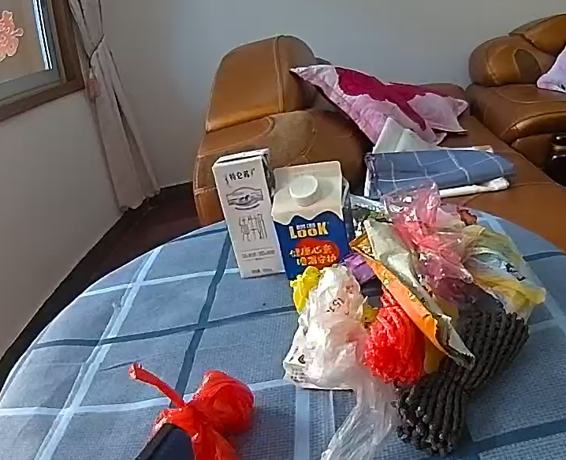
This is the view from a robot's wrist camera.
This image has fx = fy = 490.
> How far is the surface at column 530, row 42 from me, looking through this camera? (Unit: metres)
2.15 metres.
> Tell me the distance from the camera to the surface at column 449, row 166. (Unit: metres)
1.25 metres.
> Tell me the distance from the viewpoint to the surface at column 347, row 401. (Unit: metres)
0.33 metres.
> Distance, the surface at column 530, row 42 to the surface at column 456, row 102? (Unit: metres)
0.61 metres.
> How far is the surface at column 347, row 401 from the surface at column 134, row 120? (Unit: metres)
2.60 metres.
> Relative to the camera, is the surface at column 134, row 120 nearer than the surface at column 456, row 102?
No.
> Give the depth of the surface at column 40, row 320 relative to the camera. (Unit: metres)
1.85 metres.
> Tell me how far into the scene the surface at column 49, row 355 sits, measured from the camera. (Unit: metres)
0.47 metres.
